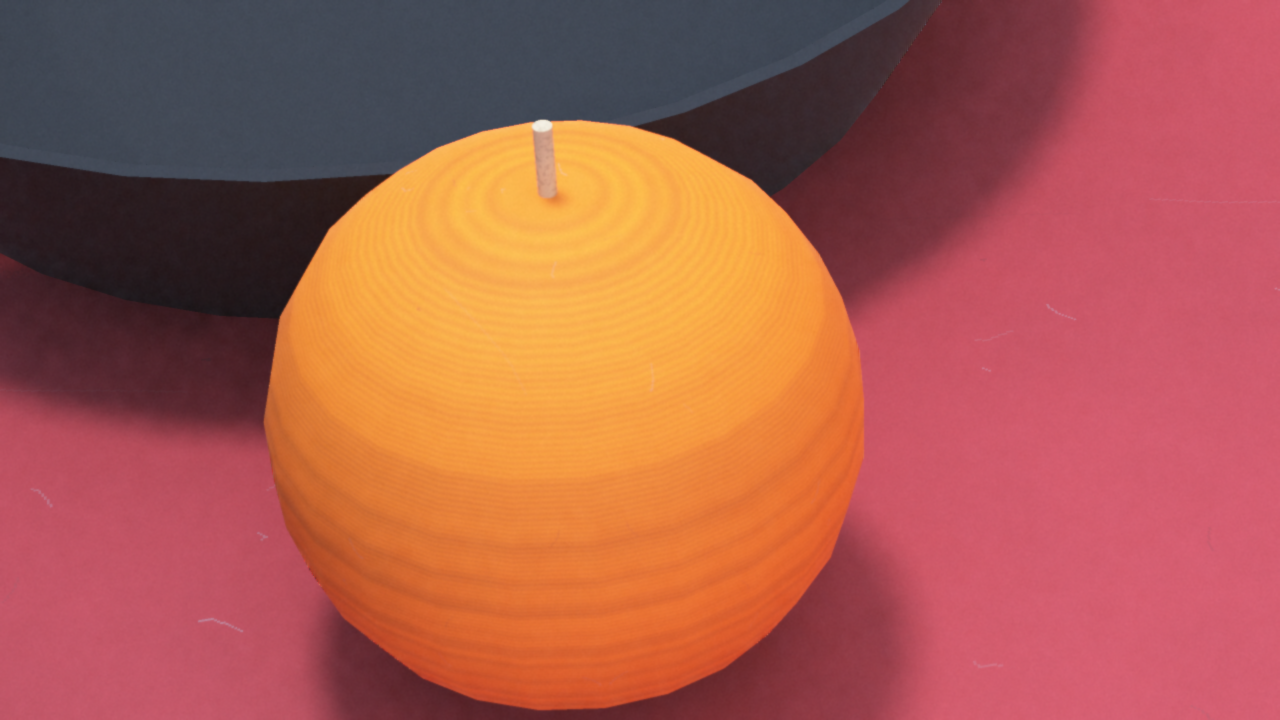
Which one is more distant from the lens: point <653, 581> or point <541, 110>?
point <541, 110>
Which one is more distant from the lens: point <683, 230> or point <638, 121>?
point <638, 121>
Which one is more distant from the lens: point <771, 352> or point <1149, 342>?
point <1149, 342>
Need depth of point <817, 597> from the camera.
41.6 cm
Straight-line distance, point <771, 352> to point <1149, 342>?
11.1 cm
